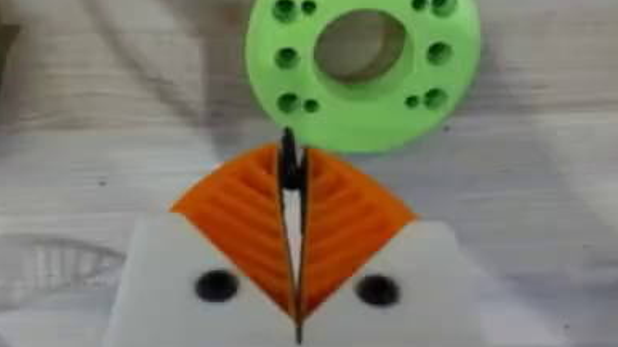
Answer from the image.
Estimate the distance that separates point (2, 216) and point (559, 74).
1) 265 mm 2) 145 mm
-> 1
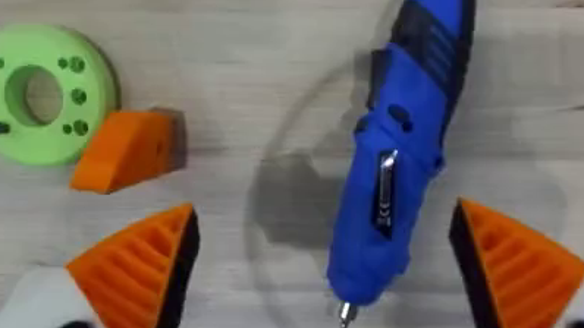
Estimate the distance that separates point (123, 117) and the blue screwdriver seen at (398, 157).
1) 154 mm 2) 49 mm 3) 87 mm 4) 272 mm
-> 1
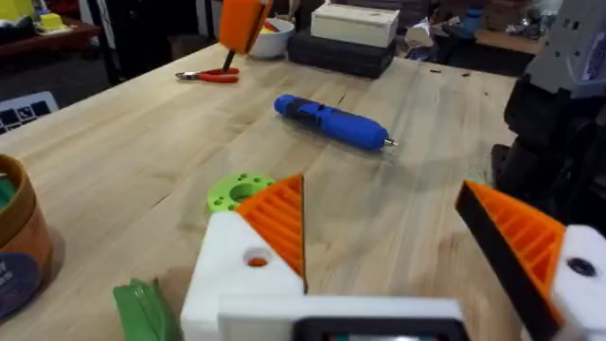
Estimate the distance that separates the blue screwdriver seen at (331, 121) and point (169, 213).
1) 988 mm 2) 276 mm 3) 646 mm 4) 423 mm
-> 2
